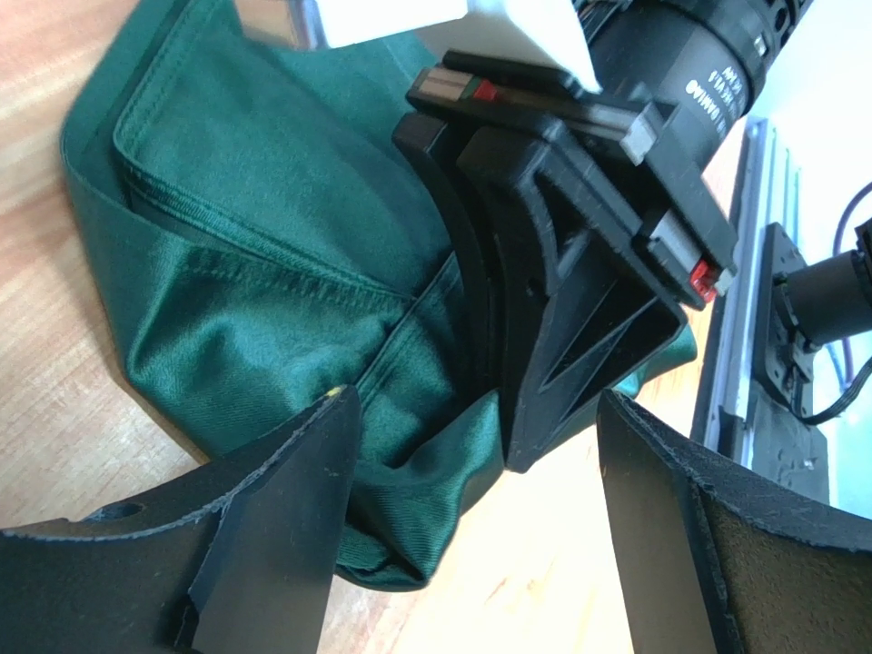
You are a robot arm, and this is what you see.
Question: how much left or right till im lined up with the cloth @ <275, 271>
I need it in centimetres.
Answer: About 6.4 cm left, I think.

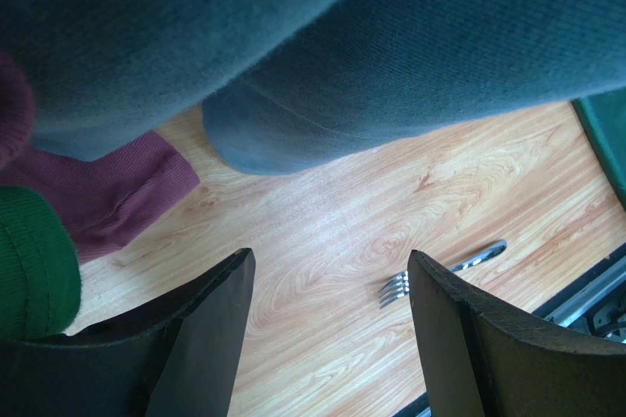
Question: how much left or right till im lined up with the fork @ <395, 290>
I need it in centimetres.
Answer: About 5.9 cm right, I think.

